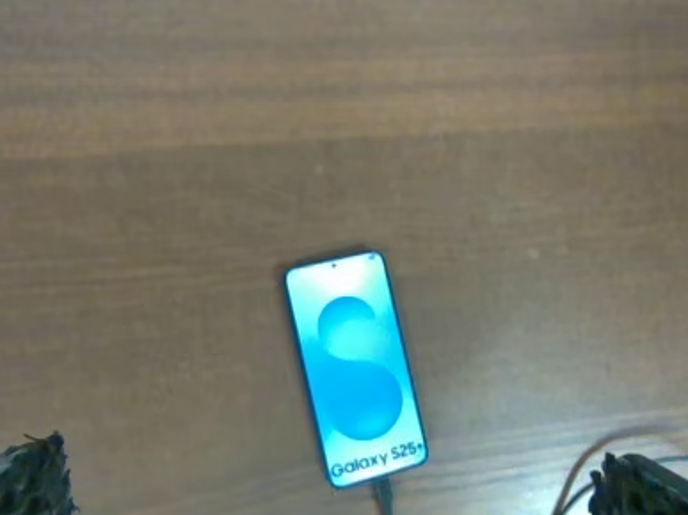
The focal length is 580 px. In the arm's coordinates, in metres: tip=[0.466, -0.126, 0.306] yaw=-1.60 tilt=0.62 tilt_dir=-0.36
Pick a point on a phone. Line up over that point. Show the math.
Phone: pixel (340, 299)
Spot straight below the gripper: (237, 381)
Offset right in the image ≈ 0.069 m
Offset up in the image ≈ 0.059 m
Image right, in the arm's axes = (cos(yaw), sin(yaw)) = (cos(-1.60), sin(-1.60)) = (-0.029, -1.000)
Image up, in the arm's axes = (-sin(yaw), cos(yaw)) = (1.000, -0.029)
Move = offset right * image right + offset up * image up = 0.069 * (-0.029, -1.000) + 0.059 * (1.000, -0.029) = (0.057, -0.071) m
Target = tip + move = (0.466, -0.126) + (0.057, -0.071) = (0.523, -0.197) m
Length of the move = sqrt(0.057^2 + (-0.071)^2) = 0.091 m
Lined up before moving (within 0.02 m)? 0.091 >= 0.02, so no
